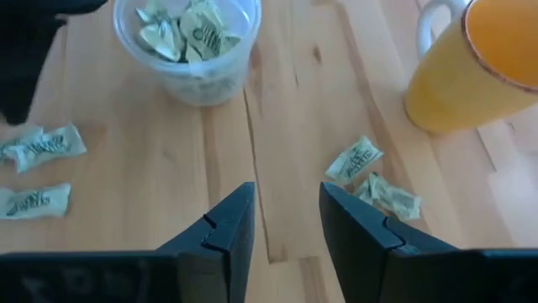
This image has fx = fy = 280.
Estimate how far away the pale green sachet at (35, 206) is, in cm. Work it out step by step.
Actual size ~ 2.3 cm
Edge pixels: (34, 190), (36, 217)
Size in pixels = sqrt((36 - 34)**2 + (217 - 190)**2) = 27 px
Depth = focal length * actual size / size in pixels = 280 * 2.3 / 27 = 23.9 cm
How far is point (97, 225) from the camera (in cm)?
22.7
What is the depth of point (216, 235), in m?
0.065
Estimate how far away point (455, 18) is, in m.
0.200
